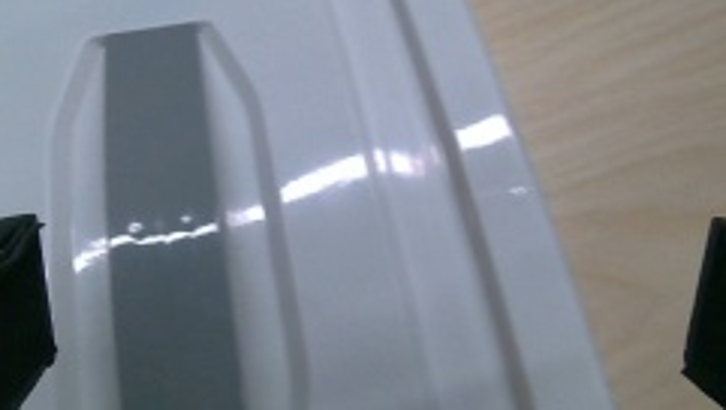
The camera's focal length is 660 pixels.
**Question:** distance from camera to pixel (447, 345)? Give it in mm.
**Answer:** 149mm.

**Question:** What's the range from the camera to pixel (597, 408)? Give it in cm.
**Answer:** 14.3cm.

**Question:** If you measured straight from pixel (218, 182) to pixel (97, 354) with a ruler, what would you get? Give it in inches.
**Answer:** 1.9in.

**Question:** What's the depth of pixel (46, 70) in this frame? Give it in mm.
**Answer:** 171mm.

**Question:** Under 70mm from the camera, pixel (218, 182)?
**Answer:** No.

